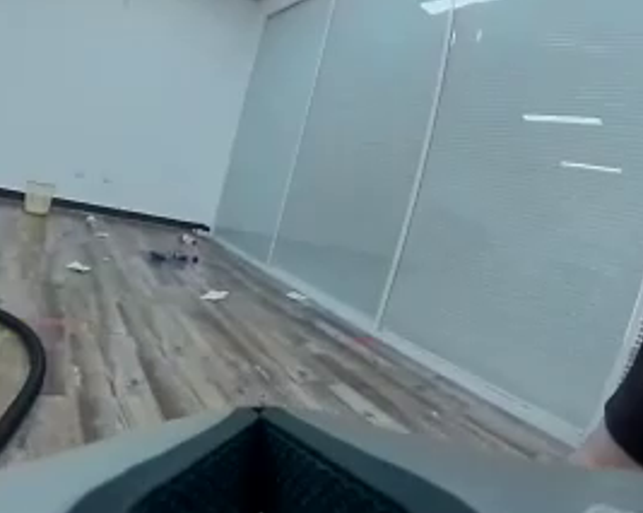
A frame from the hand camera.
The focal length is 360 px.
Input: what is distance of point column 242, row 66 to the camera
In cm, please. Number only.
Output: 344.1
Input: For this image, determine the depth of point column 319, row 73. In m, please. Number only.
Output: 2.650
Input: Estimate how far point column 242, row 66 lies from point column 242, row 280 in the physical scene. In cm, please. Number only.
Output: 242.1
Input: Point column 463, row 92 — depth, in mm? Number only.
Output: 1762
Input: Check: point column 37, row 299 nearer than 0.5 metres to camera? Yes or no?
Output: no
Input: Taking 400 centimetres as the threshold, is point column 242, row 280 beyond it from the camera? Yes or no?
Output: no
